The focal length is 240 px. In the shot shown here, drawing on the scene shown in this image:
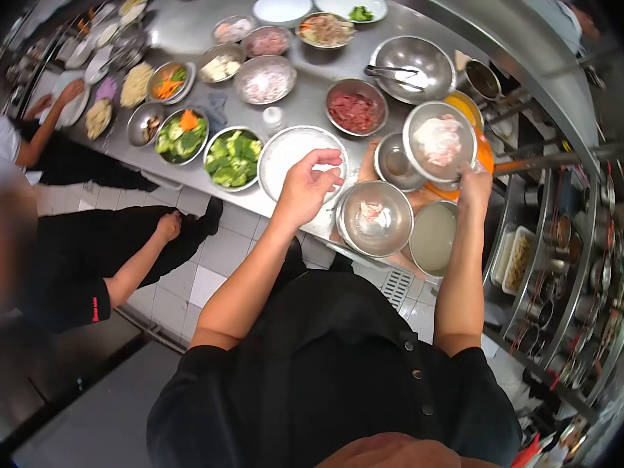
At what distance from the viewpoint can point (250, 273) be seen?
35.5 centimetres

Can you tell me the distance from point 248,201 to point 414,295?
1.566 metres

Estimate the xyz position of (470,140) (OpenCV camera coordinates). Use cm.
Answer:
(31.7, -18.6, 37.3)

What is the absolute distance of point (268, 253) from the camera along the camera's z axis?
346 mm

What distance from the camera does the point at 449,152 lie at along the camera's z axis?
16.44 inches

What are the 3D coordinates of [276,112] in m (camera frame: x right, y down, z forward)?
(-0.073, -0.255, 0.456)

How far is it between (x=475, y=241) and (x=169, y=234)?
0.840 m

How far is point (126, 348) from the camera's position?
3.750ft

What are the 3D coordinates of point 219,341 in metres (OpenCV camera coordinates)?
(-0.141, 0.165, 0.321)

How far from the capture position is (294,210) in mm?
333

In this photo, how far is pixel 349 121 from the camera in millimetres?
613

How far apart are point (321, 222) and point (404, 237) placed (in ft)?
0.738

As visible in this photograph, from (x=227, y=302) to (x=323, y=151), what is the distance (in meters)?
0.286

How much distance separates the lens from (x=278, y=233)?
0.340 m

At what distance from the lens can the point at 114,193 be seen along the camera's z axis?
1579 millimetres

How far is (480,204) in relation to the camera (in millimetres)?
346
